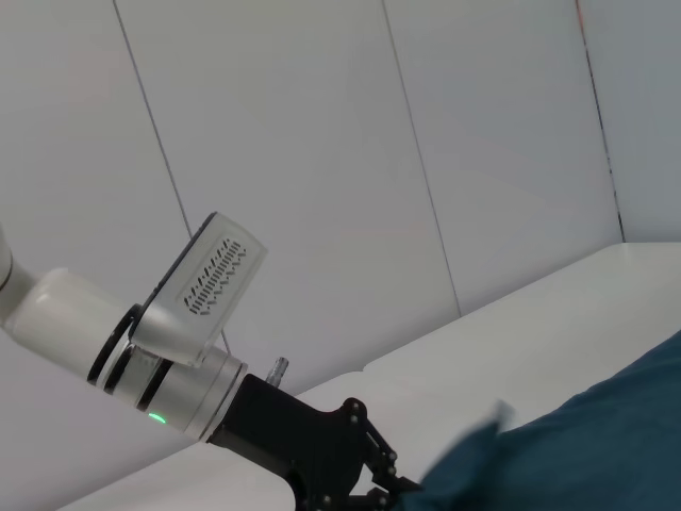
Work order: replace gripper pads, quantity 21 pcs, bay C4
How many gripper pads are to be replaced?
21 pcs

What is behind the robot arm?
Plain pale panels with thin seams

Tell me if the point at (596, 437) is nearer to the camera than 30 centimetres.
no

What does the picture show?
A white robot arm with a black gripper is holding the edge of a dark blue-green cloth over a white surface.

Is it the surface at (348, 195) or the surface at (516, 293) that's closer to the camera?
The surface at (348, 195) is closer to the camera.

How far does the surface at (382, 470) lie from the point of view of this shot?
Close to 45.7 centimetres.

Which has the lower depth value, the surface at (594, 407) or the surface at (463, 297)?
I'd say the surface at (594, 407).

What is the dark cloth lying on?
A white surface

